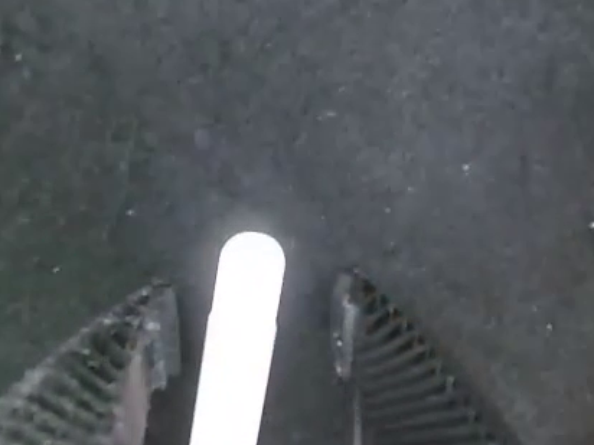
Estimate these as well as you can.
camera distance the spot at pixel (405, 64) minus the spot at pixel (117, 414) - 2.4 cm
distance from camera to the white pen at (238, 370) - 12.7 cm
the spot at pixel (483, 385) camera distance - 13.7 cm
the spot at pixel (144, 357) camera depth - 10.9 cm
